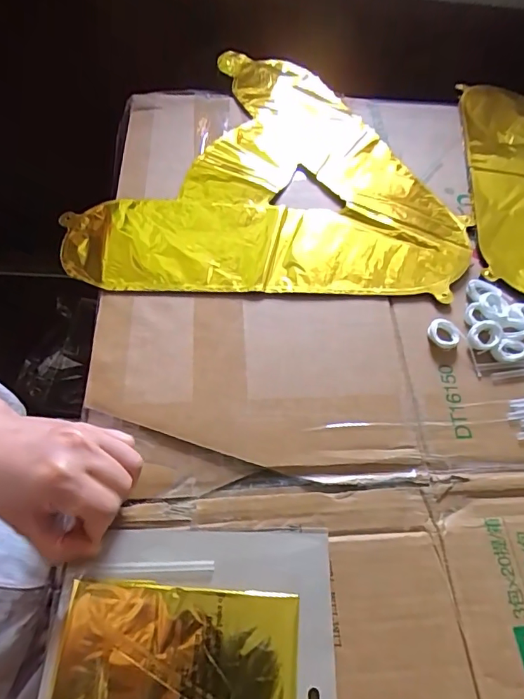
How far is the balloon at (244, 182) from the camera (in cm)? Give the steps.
Endpoints: (59, 221), (468, 237)
Real size ~ 44.4 cm
Size in pixels = sqrt((468 - 59)**2 + (237 - 221)**2) = 409 px
Focal length ~ 480 px
Distance = focal length * real size / size in pixels = 480 * 44.4 / 409 = 52.1 cm
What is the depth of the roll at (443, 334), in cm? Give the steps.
Endpoints: (427, 334), (460, 334)
Real size ~ 2.8 cm
Size in pixels = 460 - 427 = 33 px
Distance = focal length * real size / size in pixels = 480 * 2.8 / 33 = 40.7 cm
